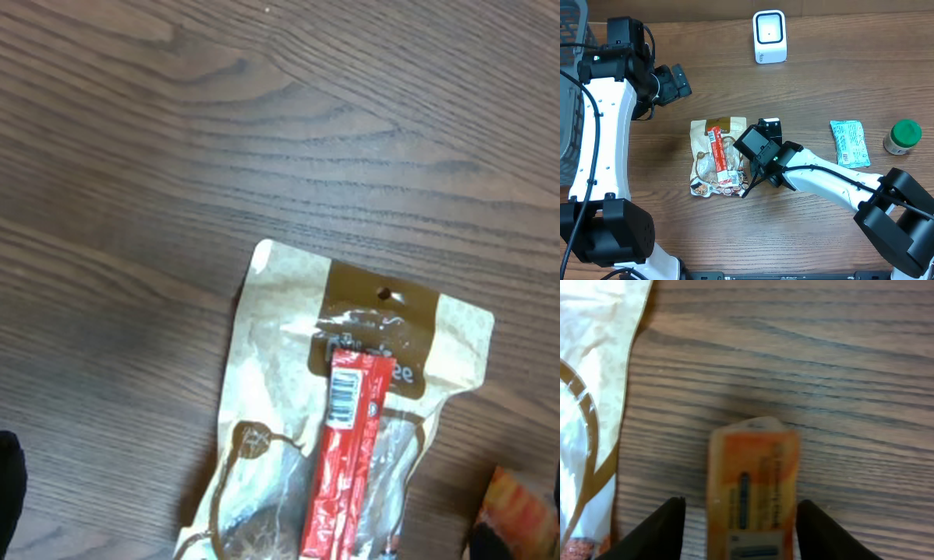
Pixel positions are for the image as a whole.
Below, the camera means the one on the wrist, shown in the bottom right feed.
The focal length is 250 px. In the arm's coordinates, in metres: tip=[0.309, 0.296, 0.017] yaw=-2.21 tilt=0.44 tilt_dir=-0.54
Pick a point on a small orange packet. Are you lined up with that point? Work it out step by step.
Small orange packet: at (754, 486)
Going straight down, the gripper lands at: (741, 511)
Error right in the picture: about 0.004 m
Error up in the picture: about 0.014 m
Picture right, in the arm's axes = (cos(yaw), sin(yaw)) = (cos(-2.21), sin(-2.21)) = (-0.597, -0.803)
Picture up, in the arm's axes = (-sin(yaw), cos(yaw)) = (0.803, -0.597)
Move = error right * picture right + error up * picture up = 0.004 * (-0.597, -0.803) + 0.014 * (0.803, -0.597) = (0.009, -0.012) m
Goal = tip + move = (0.309, 0.296) + (0.009, -0.012) = (0.318, 0.284) m
Length of the move = sqrt(0.009^2 + (-0.012)^2) = 0.015 m
Lined up (within 0.02 m)? 0.015 < 0.02, so yes
